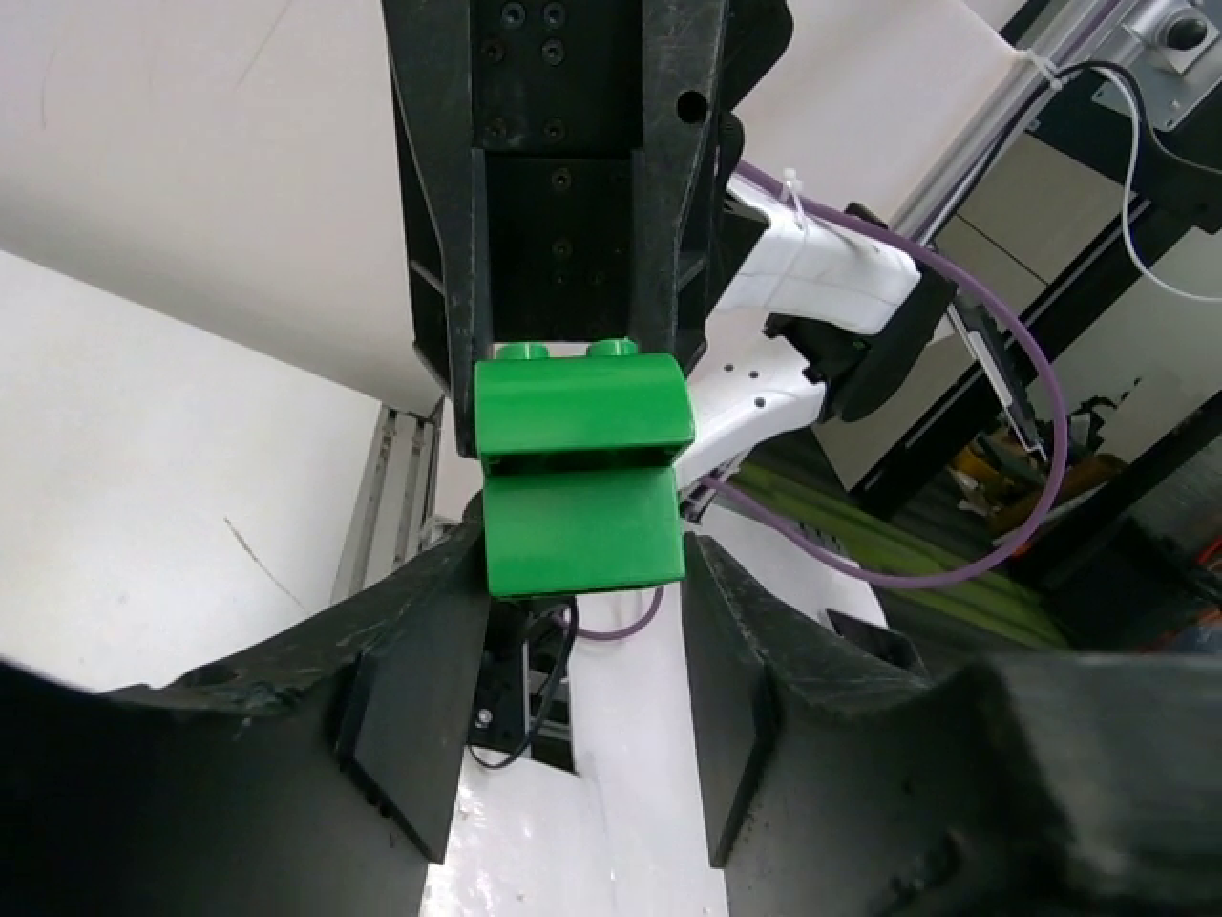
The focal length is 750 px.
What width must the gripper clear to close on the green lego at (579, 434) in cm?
3.0
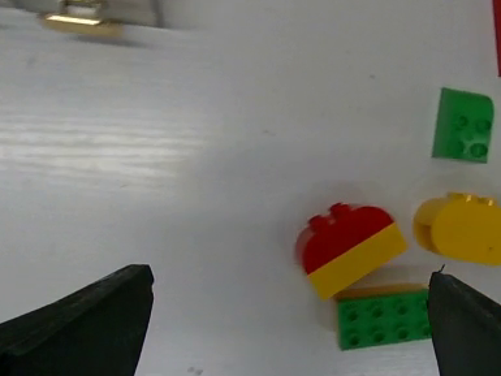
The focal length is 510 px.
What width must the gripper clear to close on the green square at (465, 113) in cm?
3.4
